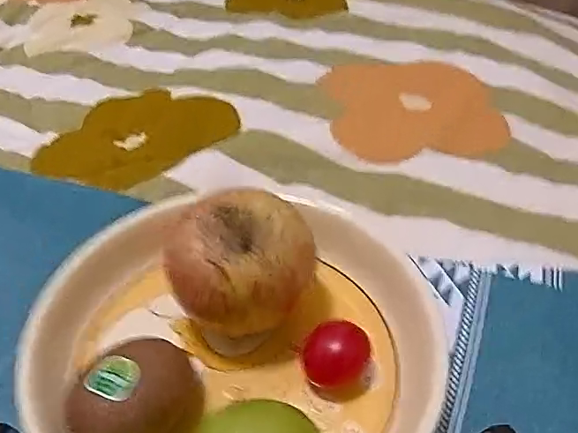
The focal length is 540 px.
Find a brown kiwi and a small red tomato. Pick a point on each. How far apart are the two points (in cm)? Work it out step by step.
Brown kiwi: pixel (138, 388), depth ≈ 22.0 cm
Small red tomato: pixel (339, 348), depth ≈ 24.0 cm
Difference across the image ≈ 8.8 cm
Depth difference = 24.0 - 22.0 = 2.0 cm
Straight-line distance = √(difference across the image² + depth difference²) = √(8.8² + 2.0²) = 9.0 cm
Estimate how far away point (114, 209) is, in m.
0.367
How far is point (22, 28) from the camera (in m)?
1.024
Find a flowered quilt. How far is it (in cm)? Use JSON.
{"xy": [486, 130], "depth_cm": 68.4}
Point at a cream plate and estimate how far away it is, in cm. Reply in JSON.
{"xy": [118, 253], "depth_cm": 29.7}
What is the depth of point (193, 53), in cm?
89.0
